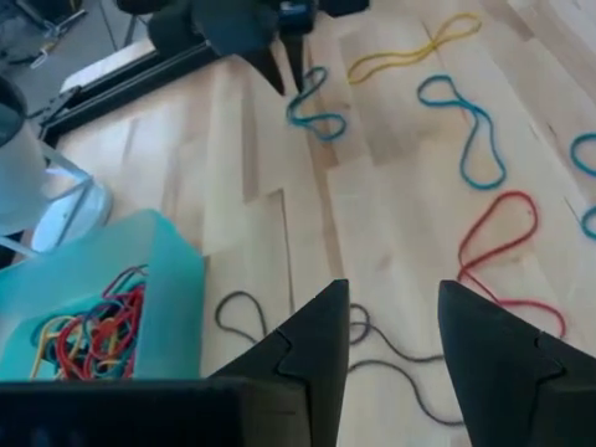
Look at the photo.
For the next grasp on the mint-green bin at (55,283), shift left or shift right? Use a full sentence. Measured against the claw, the mint-green bin at (55,283) lies left.
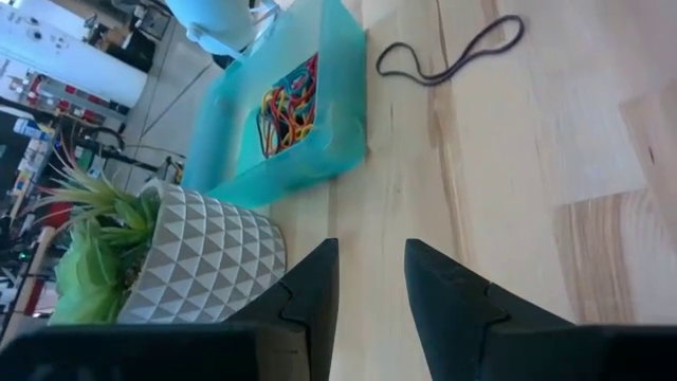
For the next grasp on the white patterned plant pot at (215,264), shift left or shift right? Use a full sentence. Measured against the claw, the white patterned plant pot at (215,264) lies left.
